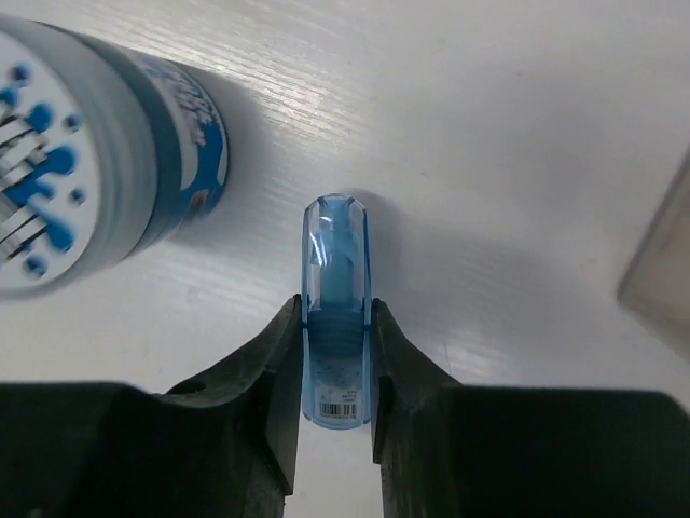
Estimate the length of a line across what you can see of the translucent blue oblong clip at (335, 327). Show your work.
Real span: about 8.0 cm
Edges: (335, 430), (337, 194)
Span in the image = sqrt((337 - 335)^2 + (430 - 194)^2) = 236 px
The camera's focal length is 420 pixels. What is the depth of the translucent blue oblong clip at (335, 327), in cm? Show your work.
Distance = focal length * real span / span in the image = 420 * 8.0 / 236 = 14.2 cm
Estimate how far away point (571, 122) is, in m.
0.141
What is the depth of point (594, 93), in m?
0.138
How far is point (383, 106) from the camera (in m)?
0.144
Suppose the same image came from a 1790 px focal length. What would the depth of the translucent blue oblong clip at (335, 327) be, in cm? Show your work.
Distance = focal length * real span / span in the image = 1790 * 8.0 / 236 = 60.7 cm
